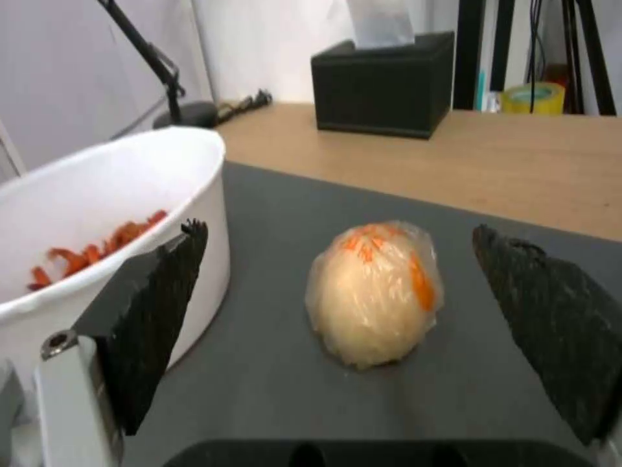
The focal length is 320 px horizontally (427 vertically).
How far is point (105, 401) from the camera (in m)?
0.068
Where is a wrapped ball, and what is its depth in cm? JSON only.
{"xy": [376, 301], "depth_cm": 19.8}
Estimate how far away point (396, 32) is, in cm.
47.1
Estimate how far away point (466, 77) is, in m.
0.644
